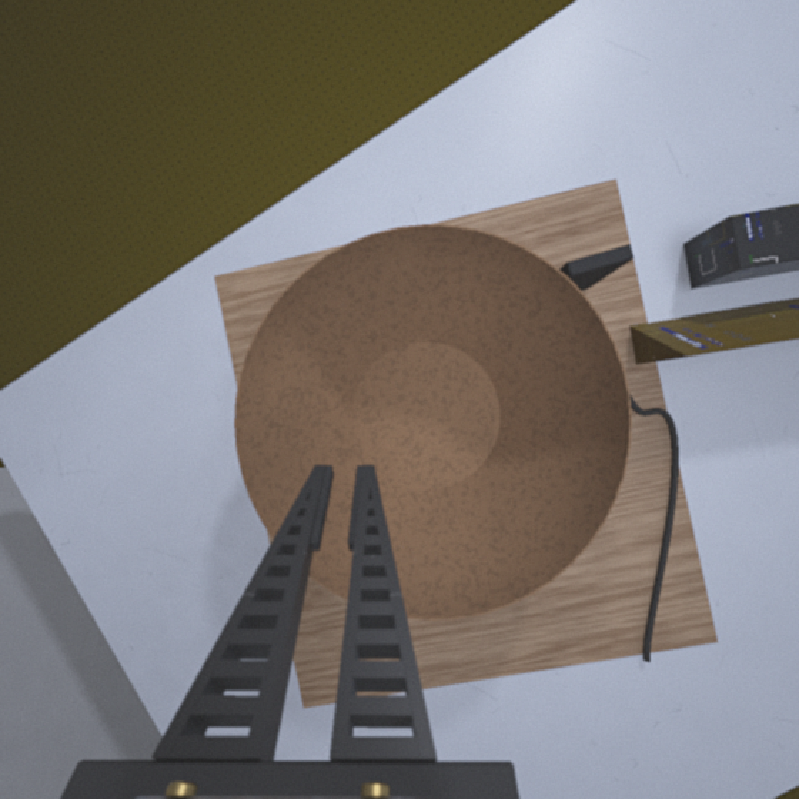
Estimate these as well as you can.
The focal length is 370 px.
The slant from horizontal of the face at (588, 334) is 68°.
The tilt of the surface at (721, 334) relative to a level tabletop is 61°.
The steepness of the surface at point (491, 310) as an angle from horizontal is 54°.
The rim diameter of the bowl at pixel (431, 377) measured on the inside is 22.6 cm.
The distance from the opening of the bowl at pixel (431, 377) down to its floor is 8.2 cm.
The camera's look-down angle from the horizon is 86°.
